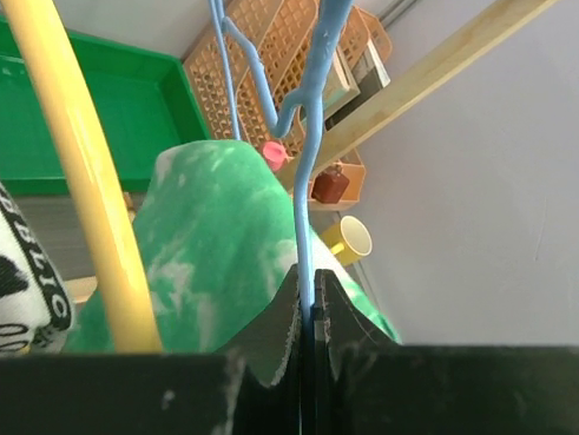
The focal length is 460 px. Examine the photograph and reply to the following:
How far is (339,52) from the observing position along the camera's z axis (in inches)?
36.64

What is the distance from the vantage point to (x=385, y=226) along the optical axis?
1016 mm

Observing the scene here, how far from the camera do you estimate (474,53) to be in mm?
321

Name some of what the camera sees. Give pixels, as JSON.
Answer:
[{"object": "yellow hanger", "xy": [74, 145]}]

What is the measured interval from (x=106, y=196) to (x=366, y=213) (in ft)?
3.220

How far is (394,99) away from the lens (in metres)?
0.366

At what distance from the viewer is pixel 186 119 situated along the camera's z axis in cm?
79.3

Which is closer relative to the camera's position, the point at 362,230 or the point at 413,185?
the point at 362,230

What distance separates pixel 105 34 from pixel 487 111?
70.1 cm

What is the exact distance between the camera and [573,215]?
0.763 metres

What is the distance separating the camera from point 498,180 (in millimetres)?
849

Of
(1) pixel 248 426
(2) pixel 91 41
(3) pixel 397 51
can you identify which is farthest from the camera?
(3) pixel 397 51

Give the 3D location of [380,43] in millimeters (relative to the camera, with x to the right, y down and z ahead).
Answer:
(195, -375, 980)

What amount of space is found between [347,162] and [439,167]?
0.660 ft

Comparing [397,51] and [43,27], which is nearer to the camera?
[43,27]

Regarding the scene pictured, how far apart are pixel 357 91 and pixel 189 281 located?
2.615 ft

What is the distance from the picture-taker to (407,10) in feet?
3.238

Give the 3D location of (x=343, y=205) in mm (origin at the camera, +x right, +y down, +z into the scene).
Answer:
(120, -26, 1012)
